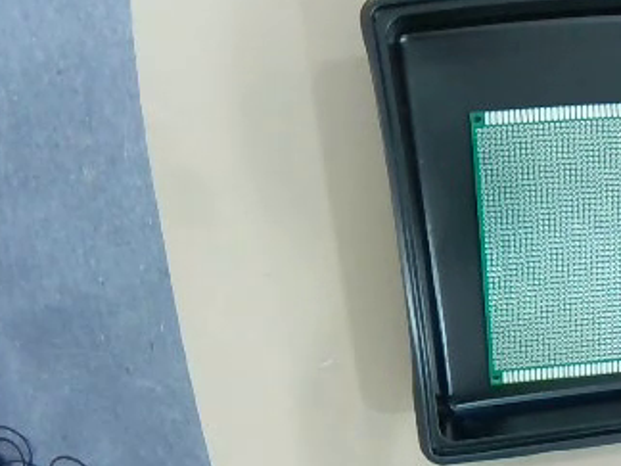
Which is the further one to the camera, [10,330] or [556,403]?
[10,330]

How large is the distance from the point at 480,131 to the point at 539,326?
0.291 ft

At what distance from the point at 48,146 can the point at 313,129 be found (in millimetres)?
1092

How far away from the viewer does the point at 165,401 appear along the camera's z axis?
1.310 meters

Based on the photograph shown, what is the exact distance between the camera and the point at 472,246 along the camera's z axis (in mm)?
284

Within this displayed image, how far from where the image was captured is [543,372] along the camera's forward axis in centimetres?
28.9

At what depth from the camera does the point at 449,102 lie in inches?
10.77

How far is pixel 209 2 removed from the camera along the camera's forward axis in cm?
28.6

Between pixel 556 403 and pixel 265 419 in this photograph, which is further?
pixel 265 419

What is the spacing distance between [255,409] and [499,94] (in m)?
0.179

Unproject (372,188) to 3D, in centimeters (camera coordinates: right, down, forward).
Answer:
(2.6, -1.9, 28.9)

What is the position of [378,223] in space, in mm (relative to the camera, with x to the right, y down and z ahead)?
(29, -4, 292)

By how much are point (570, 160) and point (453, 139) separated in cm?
4.9

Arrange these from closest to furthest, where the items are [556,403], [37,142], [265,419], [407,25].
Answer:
[407,25]
[556,403]
[265,419]
[37,142]

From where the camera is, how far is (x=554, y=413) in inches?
10.97

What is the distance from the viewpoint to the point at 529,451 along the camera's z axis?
269 millimetres

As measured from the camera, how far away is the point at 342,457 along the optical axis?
1.036 ft

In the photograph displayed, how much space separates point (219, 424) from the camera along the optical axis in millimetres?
323

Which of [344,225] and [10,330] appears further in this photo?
[10,330]

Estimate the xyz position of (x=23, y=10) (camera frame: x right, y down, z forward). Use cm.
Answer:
(-55.8, -43.4, 121.1)

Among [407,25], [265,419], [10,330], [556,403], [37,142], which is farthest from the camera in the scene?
[10,330]

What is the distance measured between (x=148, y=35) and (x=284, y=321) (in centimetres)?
14.1

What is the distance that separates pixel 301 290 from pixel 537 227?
105 millimetres
